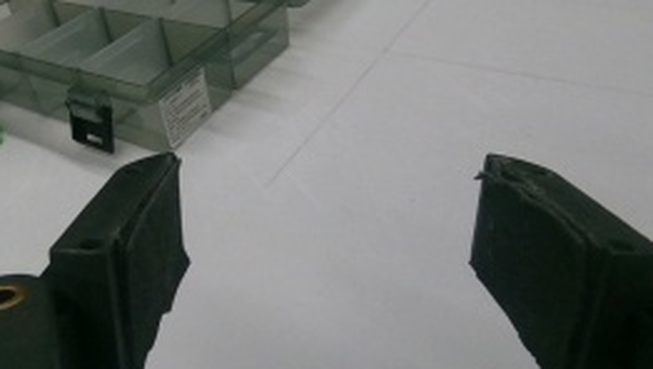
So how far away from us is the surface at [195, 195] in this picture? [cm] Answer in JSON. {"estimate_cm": 24.4}
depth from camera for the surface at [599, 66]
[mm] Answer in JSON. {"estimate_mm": 312}
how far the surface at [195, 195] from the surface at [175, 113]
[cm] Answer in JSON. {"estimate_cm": 4.6}
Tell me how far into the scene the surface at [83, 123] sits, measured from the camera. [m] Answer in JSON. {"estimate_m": 0.263}
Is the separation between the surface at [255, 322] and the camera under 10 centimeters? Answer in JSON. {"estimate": false}
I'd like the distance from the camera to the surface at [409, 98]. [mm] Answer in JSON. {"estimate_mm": 296}
